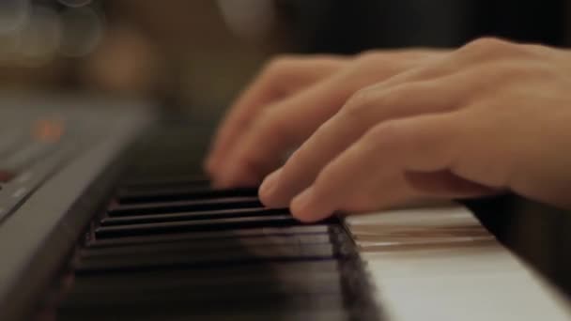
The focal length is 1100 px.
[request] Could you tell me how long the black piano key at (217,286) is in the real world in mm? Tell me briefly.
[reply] 85 mm end to end.
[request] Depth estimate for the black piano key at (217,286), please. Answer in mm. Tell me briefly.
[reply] Looks like 345 mm.
